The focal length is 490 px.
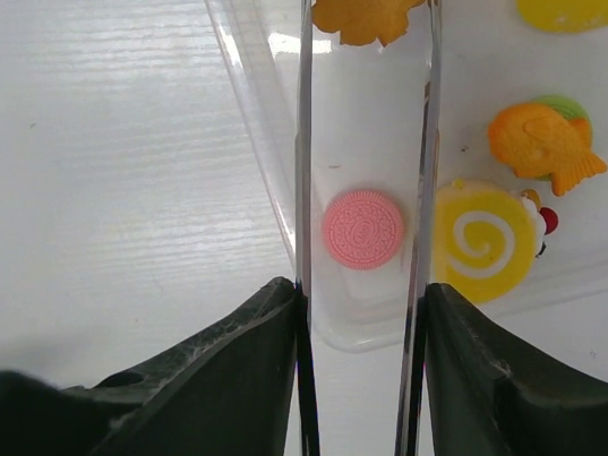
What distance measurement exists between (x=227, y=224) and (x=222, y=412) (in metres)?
0.210

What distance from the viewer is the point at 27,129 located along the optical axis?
0.272 meters

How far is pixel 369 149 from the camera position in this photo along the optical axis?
258mm

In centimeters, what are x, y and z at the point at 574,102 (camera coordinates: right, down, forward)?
(13.8, -6.4, 23.3)

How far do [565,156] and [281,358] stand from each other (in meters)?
0.184

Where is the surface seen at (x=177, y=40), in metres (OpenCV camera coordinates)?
(-0.062, -0.093, 0.250)

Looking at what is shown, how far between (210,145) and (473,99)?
0.460 ft

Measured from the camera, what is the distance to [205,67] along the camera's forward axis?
0.829 ft

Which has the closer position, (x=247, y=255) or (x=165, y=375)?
(x=165, y=375)

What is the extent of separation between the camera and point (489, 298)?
0.237 m

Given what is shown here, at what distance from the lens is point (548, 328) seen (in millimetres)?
281

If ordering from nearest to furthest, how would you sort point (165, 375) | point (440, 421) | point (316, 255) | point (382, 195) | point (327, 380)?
point (165, 375) → point (440, 421) → point (382, 195) → point (316, 255) → point (327, 380)

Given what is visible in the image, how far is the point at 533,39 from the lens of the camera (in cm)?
23.1

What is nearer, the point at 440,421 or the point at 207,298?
the point at 440,421

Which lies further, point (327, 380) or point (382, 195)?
point (327, 380)

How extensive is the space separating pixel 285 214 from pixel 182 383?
0.206 meters

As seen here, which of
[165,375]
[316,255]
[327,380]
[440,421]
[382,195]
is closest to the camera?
[165,375]

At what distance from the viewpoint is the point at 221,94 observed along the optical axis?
0.841 ft

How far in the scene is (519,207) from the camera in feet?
0.740

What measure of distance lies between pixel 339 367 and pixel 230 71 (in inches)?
7.16

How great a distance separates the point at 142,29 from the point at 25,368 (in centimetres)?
21.4

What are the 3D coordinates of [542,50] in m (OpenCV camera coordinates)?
(0.121, -0.090, 0.232)

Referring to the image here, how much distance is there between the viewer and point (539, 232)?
0.228m
